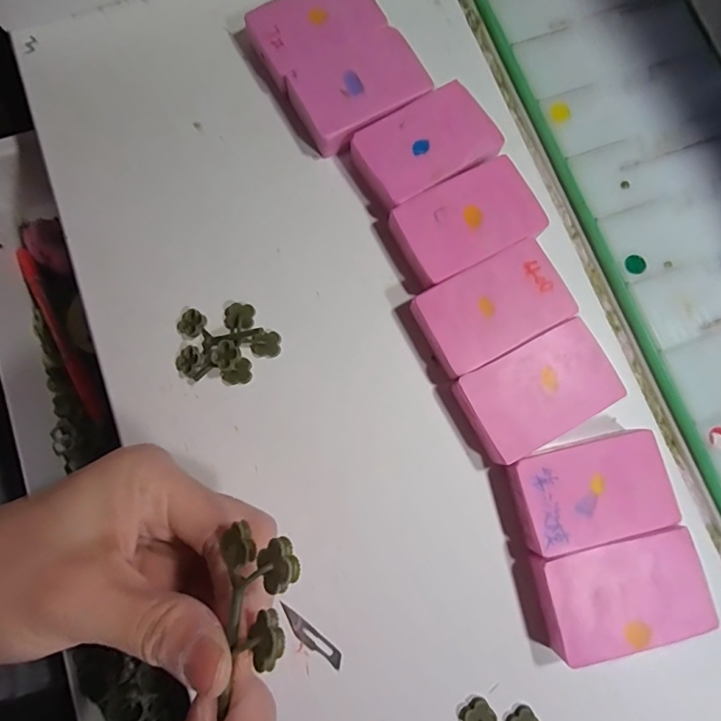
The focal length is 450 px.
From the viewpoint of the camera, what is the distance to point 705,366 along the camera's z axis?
0.742 ft

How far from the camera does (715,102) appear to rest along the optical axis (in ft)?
0.832

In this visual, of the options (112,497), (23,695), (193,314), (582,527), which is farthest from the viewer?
(23,695)

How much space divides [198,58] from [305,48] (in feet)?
0.195

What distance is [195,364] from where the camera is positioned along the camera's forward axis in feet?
0.709

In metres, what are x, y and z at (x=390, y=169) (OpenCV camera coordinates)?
(0.015, -0.097, 0.228)

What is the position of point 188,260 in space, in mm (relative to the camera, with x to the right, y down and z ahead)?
(-96, -56, 251)

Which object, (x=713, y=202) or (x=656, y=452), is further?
(x=713, y=202)

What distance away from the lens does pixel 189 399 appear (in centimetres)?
22.2

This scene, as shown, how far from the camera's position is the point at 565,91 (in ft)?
0.825

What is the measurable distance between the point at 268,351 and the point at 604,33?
265 millimetres

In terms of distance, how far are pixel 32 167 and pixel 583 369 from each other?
1.211 feet

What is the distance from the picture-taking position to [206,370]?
0.217 meters

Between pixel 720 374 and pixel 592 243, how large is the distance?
9.1 centimetres

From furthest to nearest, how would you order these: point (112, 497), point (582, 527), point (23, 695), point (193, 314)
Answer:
1. point (23, 695)
2. point (193, 314)
3. point (582, 527)
4. point (112, 497)

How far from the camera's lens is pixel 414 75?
0.773 feet

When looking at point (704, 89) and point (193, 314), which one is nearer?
point (193, 314)

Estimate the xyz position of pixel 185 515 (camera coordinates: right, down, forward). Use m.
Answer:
(-0.058, 0.051, 0.148)

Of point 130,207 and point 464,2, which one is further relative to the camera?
point 464,2

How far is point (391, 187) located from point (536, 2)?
5.94 inches

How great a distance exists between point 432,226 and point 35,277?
275mm

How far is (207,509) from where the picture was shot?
0.149m

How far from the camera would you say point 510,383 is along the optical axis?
21.2 centimetres
